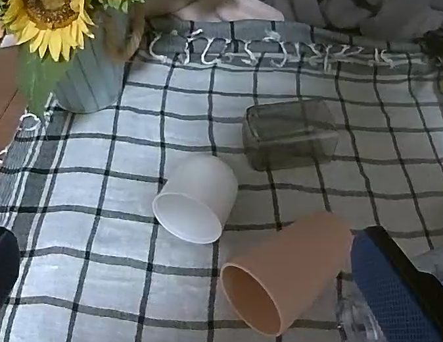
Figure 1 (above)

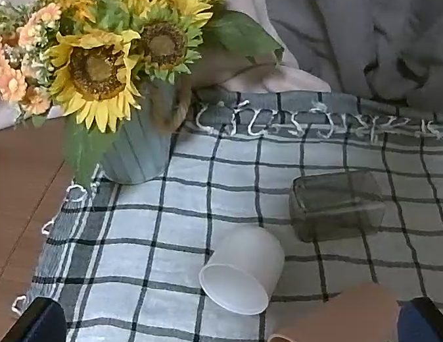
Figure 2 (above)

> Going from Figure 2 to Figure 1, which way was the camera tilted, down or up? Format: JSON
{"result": "down"}
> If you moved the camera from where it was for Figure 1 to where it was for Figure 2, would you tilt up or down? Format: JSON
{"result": "up"}
